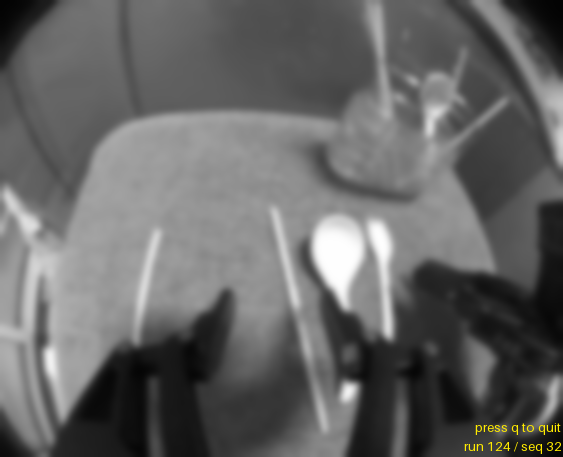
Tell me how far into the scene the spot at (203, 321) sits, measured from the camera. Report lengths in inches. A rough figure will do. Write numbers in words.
three inches
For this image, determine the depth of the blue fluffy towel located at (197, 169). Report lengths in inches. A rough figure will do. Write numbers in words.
eight inches
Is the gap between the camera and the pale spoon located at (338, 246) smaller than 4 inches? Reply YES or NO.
NO
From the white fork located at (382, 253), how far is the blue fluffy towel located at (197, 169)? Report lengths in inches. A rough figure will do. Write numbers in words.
eight inches
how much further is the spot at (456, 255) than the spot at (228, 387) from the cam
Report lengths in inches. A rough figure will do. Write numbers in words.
four inches
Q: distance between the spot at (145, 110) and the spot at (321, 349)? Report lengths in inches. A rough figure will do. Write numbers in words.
thirteen inches
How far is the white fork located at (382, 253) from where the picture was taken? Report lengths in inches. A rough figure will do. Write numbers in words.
seven inches
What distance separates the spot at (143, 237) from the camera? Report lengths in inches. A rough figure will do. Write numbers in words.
six inches
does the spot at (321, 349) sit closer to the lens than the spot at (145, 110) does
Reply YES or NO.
YES
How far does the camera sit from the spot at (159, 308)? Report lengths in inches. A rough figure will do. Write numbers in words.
five inches
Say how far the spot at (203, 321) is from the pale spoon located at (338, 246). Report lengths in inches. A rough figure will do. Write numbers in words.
five inches
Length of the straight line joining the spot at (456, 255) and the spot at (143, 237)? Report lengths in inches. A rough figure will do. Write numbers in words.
fourteen inches
